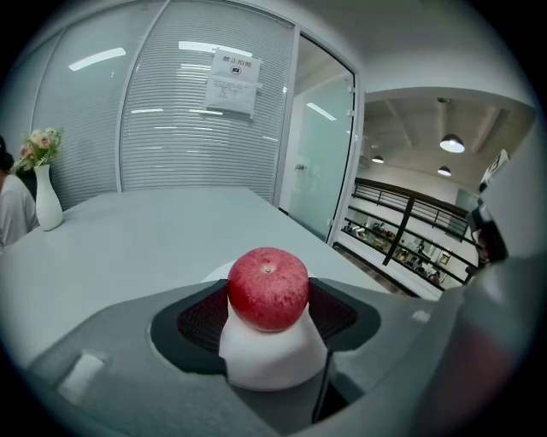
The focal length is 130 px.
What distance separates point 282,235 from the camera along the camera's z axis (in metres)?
0.28

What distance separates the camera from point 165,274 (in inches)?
5.52

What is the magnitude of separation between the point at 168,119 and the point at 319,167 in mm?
1754

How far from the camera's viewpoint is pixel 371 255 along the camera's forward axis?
1417mm

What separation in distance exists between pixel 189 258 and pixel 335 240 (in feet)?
5.96

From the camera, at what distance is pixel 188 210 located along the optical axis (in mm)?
369

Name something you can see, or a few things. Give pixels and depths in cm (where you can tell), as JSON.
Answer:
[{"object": "apple", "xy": [267, 288], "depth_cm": 7.5}, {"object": "plate", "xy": [273, 358]}]

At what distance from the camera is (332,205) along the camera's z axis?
1599 mm

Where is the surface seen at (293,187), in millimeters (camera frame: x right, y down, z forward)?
(371, -531, 2245)

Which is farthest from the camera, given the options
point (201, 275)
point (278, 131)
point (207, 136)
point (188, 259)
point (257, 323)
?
point (278, 131)

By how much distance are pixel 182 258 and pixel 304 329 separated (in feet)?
0.65

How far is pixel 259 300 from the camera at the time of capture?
73 mm

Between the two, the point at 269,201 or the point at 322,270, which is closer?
the point at 322,270

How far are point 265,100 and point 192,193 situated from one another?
2.693 ft

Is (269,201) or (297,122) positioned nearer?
(269,201)

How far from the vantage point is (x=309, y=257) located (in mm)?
219

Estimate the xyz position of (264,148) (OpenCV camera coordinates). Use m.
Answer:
(-0.061, -0.506, 0.887)

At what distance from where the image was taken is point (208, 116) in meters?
0.64
